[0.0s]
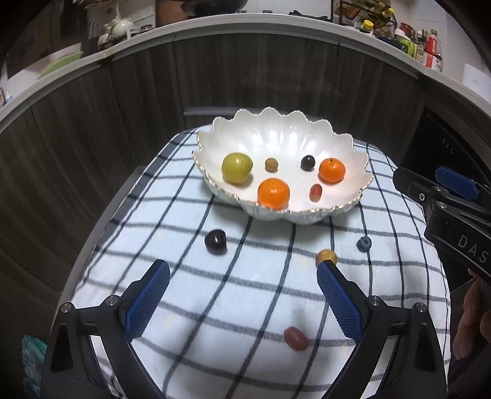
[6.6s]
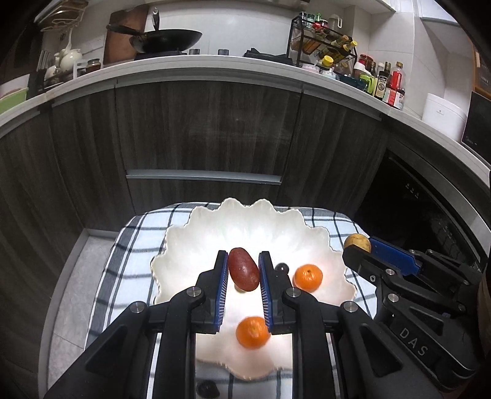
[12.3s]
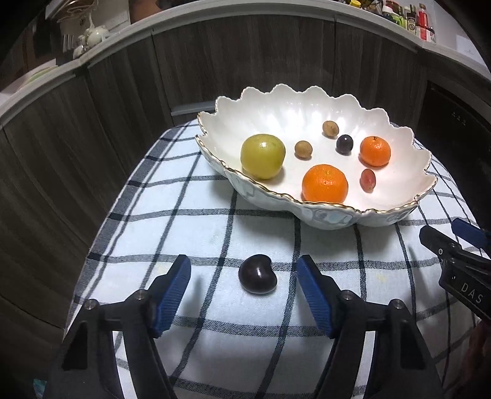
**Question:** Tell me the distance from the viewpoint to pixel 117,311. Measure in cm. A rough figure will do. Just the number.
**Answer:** 6

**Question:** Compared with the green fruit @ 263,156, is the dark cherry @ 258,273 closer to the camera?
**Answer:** Yes

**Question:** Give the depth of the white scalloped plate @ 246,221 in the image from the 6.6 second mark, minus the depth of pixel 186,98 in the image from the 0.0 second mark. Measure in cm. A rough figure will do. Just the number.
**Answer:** -31

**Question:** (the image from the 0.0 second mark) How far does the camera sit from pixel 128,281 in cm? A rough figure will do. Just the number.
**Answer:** 19

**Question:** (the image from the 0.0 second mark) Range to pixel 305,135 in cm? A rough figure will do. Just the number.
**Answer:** 36

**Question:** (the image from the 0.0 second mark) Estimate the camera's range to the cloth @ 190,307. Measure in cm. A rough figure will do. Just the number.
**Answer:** 18

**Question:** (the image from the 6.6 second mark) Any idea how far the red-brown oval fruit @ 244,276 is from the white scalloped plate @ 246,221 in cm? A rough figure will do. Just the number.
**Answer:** 24

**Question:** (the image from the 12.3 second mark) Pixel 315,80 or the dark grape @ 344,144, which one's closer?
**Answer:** dark grape @ 344,144

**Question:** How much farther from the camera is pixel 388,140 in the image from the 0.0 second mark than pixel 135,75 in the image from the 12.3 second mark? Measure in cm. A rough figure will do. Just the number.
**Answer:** 11

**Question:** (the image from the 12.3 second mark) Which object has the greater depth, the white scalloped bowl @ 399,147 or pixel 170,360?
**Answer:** white scalloped bowl @ 399,147

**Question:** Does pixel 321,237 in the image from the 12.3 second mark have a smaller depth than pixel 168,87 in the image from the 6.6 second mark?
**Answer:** Yes

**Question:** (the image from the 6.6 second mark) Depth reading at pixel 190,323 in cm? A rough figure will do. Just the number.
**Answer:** 6

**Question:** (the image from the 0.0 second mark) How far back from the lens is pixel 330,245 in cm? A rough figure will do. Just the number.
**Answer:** 23

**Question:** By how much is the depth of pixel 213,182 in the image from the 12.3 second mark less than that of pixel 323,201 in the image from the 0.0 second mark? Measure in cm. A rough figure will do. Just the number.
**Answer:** 6

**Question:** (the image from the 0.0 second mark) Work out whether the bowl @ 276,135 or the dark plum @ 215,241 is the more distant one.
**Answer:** bowl

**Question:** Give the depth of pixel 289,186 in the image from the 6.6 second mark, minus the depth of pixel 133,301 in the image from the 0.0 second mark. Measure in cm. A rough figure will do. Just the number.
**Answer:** 64

